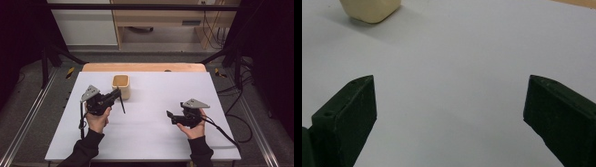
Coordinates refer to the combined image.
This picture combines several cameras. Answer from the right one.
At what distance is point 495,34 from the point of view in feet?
0.94

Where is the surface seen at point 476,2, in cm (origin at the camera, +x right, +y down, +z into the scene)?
(4.8, -14.3, 34.6)

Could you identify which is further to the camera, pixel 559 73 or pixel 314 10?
pixel 314 10

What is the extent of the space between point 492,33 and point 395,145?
0.662ft

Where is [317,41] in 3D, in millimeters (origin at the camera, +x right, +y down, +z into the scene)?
(-204, -65, 288)

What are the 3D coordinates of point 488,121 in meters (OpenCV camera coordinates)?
(0.038, 0.037, 0.200)

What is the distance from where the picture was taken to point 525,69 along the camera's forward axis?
0.795 ft

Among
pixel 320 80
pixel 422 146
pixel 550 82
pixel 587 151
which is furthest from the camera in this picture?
pixel 320 80

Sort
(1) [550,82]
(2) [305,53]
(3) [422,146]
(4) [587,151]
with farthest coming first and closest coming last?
(2) [305,53] → (3) [422,146] → (1) [550,82] → (4) [587,151]

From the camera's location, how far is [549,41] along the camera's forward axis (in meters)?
0.27

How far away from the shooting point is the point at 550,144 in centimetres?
8.8

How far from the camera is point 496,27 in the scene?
0.30m

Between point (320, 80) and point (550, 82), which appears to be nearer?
point (550, 82)

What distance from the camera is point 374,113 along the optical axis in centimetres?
9.0

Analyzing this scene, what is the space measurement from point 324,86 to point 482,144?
0.20 metres

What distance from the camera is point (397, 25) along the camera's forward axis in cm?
30.7

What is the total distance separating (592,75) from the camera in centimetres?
23.5

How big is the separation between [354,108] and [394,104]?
14.4 centimetres

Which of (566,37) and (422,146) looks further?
(566,37)

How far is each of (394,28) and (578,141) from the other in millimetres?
284

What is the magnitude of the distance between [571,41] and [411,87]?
21.9cm

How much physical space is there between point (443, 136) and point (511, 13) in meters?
0.23

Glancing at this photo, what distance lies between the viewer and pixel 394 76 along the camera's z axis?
24.0 cm
